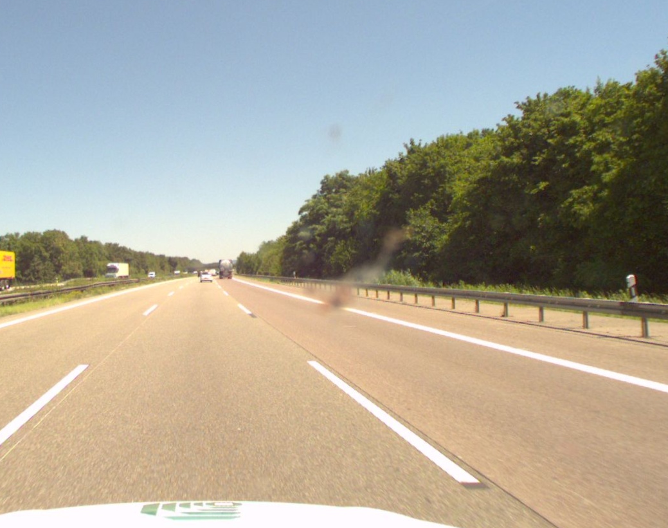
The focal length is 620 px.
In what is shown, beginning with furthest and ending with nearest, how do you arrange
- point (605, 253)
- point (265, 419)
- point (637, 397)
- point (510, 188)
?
point (510, 188) → point (605, 253) → point (637, 397) → point (265, 419)

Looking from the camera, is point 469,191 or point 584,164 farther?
point 469,191

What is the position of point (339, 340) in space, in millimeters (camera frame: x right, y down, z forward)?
(-29, 1637, 13880)

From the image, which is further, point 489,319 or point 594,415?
point 489,319

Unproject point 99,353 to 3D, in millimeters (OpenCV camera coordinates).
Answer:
(-4428, 1668, 11023)

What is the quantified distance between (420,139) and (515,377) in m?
54.4

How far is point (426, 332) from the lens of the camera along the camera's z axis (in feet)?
52.6

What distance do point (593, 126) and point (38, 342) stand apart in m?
32.0

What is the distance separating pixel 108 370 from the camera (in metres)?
9.16

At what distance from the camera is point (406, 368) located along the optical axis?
33.3ft

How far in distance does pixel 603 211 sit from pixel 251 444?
26.8 metres

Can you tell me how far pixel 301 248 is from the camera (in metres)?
80.1

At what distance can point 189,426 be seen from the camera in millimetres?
6020

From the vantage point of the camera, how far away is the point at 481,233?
43568 millimetres

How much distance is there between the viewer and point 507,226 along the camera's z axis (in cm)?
3978

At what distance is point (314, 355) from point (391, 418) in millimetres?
4709

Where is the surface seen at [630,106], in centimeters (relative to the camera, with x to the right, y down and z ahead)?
(1328, -735, 3382)

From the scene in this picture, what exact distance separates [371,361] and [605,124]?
28489mm

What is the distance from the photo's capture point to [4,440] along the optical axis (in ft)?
16.8

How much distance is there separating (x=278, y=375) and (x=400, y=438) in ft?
11.4

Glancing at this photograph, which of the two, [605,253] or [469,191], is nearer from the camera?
[605,253]

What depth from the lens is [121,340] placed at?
1321cm

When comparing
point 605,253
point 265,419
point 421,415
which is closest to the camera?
point 265,419
